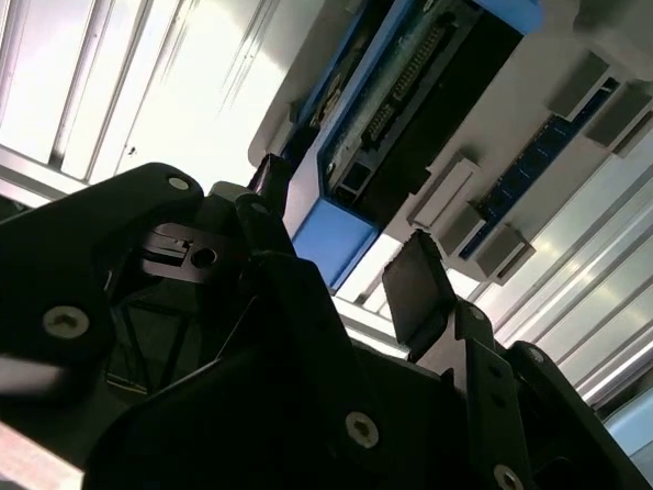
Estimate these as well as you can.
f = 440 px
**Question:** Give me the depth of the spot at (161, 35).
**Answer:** That's 9.6 inches.

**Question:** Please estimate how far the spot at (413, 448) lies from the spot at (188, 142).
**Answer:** Roughly 9.8 inches.

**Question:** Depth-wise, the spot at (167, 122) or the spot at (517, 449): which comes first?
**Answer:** The spot at (517, 449) is nearer the lens.

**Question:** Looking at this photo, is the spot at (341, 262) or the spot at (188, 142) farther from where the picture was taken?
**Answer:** I think the spot at (188, 142).

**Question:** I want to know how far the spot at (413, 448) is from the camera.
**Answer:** About 2.9 inches.

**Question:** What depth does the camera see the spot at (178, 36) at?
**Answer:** Close to 9.6 inches.

